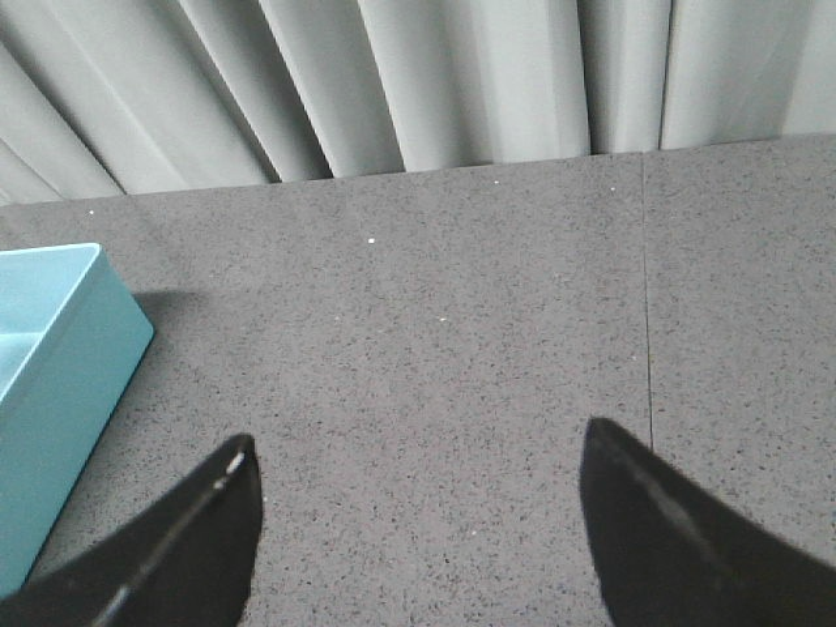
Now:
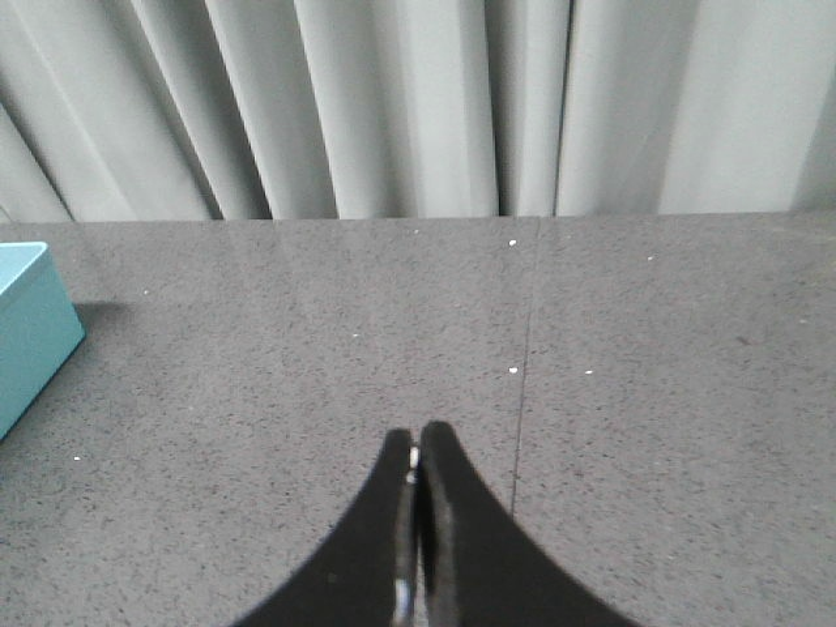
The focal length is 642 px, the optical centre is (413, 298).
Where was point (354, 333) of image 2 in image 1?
[441, 317]
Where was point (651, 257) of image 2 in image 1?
[788, 198]
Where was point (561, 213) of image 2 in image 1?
[667, 146]
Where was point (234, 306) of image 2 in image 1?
[306, 289]
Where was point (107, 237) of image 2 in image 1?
[162, 211]
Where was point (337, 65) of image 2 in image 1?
out of view
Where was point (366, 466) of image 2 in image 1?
[478, 486]
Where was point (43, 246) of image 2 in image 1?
[97, 247]
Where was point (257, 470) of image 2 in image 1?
[357, 491]
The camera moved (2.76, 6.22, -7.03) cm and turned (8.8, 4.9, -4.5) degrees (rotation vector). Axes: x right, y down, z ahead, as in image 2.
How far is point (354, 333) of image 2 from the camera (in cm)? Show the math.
Match in image 1: (441, 317)
Lens distortion: small
With the camera's turn undone = (441, 317) rotated by (-8.8, -4.9, 4.5) degrees = (380, 417)
Disparity in y = 417 - 333 = 84 px
Pixels from centre = 417 - 298 = 119 px
Depth = (focal length * move down - pixels from centre * move ahead) / disparity = (642 * 6.22 - 119 * (-7.03)) / 84 = (3993.24 - (-836.57)) / 84 = 4829.81 / 84 = 57.5 cm
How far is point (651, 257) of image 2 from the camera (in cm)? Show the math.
Match in image 1: (788, 198)
Lens distortion: small
With the camera's turn undone = (788, 198) rotated by (-8.8, -4.9, 4.5) degrees = (717, 326)
Disparity in y = 326 - 257 = 69 px
Pixels from centre = 326 - 298 = 28 px
Depth = (focal length * move down - pixels from centre * move ahead) / disparity = (642 * 6.22 - 28 * (-7.03)) / 69 = (3993.24 - (-196.84)) / 69 = 4190.08 / 69 = 60.7 cm
